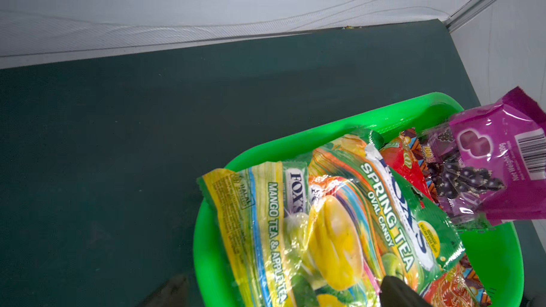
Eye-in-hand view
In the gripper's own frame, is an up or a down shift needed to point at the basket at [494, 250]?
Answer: To aim directly at the basket at [494, 250], the end effector must shift, in its own frame, down.
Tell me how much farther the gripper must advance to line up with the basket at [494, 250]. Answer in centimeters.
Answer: Close to 14.0 cm.
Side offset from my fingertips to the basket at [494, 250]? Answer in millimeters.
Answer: 289 mm to the right to line up with the basket at [494, 250].
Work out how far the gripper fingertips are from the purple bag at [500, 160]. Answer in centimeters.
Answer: It measures 26.7 cm.
